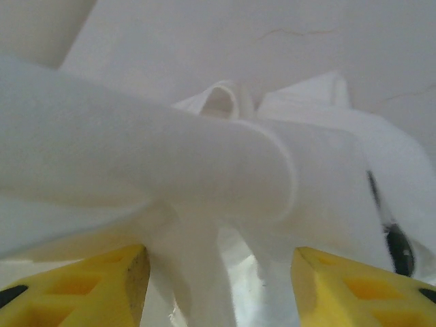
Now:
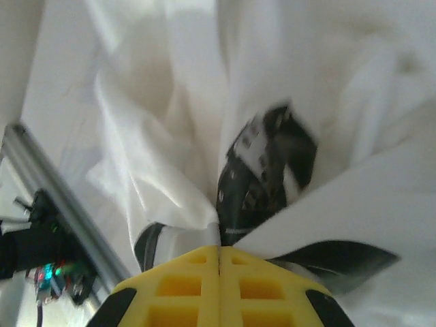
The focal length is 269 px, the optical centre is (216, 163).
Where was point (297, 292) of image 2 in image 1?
on the gripper
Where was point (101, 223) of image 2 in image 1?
hidden
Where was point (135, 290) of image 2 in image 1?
on the gripper
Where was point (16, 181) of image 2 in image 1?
out of view
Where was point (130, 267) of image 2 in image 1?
hidden
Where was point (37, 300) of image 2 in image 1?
out of view
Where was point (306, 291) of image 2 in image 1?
on the gripper
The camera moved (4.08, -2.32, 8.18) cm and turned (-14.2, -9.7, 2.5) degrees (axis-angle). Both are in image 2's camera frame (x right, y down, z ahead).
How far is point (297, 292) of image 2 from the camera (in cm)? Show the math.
Same point in image 1: it moves with the camera, so can't triangulate
Estimated depth ≈ 6.2 cm
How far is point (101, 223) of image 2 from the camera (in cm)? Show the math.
Same point in image 1: hidden, so can't triangulate
Estimated depth ≈ 34.0 cm
